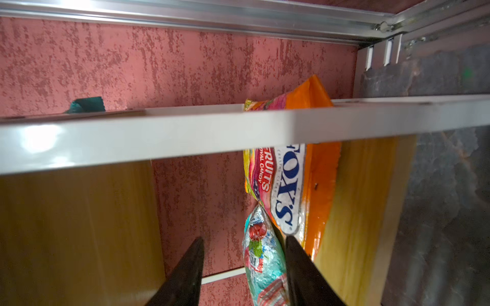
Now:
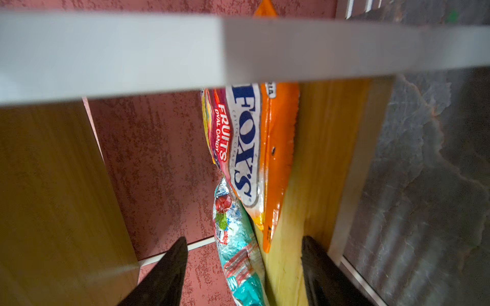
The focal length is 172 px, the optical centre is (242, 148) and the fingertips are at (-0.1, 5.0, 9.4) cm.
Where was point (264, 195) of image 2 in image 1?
[304, 224]
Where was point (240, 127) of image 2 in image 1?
[284, 164]
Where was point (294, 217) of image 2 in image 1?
[335, 245]
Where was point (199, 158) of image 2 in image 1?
[232, 187]
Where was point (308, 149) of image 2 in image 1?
[349, 185]
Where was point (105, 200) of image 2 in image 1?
[151, 220]
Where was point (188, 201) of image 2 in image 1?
[218, 228]
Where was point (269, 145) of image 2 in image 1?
[312, 182]
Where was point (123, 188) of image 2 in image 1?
[164, 211]
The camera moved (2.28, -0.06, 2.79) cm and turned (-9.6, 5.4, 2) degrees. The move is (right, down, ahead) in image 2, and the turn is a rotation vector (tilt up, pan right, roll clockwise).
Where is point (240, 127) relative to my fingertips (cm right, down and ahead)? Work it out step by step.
In image 1: (284, 164)
Lens distortion: small
With the camera's turn undone = (284, 164) rotated by (9.6, -5.4, -2) degrees = (267, 134)
Shift in x = 267 - 240 = 27 px
Pixels from centre = 267 - 242 = 25 px
Depth = (focal length * move right - pixels from centre * move ahead) / shift = (172 * 2.28 - 25 * 2.79) / 27 = (392.16 - 69.75) / 27 = 322.41 / 27 = 11.9 cm
Right of the camera ~ -0.1 cm
Down from the camera ~ -1.3 cm
From the fingertips = (right, down, depth) - fingertips = (-0.1, -1.3, 11.9) - (-0.1, 5.0, 9.4) = (0.0, -6.3, 2.5) cm
Between the fingers? no
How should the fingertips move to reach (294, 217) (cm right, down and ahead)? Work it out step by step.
In image 1: (335, 245)
Lens distortion: small
With the camera's turn undone = (335, 245) rotated by (9.6, -5.4, -2) degrees = (312, 204)
Shift in x = 312 - 294 = 18 px
Pixels from centre = 312 - 242 = 70 px
Depth = (focal length * move right - pixels from centre * move ahead) / shift = (172 * 2.28 - 70 * 2.79) / 18 = (392.16 - 195.3) / 18 = 196.86 / 18 = 10.9 cm
Right of the camera ~ 3.3 cm
Down from the camera ~ 4.1 cm
From the fingertips = (right, down, depth) - fingertips = (3.3, 4.1, 10.9) - (-0.1, 5.0, 9.4) = (3.4, -0.9, 1.5) cm
Between the fingers? no
